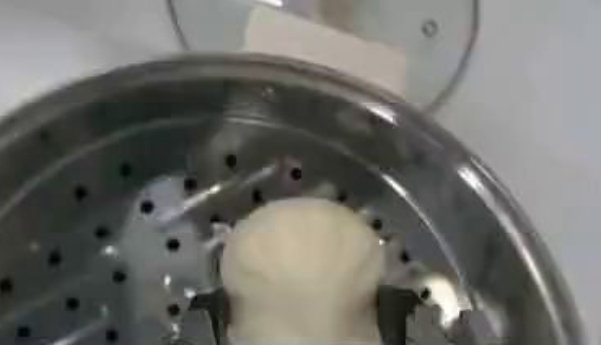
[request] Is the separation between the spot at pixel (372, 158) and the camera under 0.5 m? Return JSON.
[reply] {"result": true}
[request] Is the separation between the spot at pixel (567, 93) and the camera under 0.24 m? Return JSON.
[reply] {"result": false}
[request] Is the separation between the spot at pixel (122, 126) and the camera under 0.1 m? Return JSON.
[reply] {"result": false}
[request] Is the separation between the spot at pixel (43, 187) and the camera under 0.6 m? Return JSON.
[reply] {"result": true}
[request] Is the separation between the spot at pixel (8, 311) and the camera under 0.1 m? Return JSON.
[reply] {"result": false}
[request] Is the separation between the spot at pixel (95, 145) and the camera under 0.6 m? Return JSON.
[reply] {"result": true}
